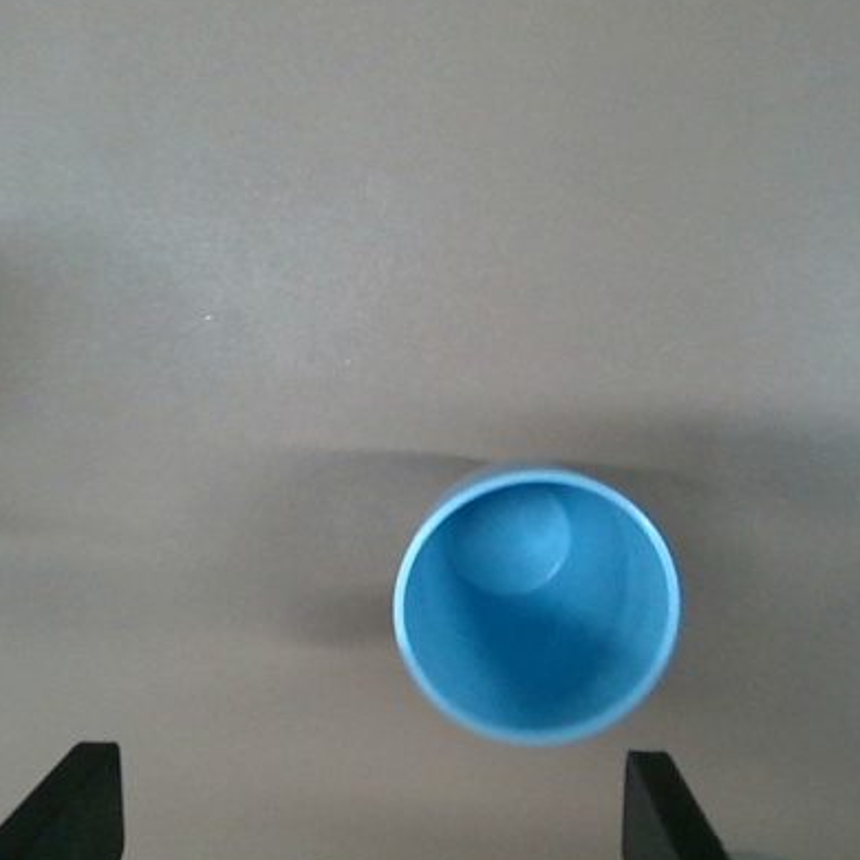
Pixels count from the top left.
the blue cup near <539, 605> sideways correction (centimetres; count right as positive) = +5
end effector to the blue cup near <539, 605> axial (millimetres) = 173
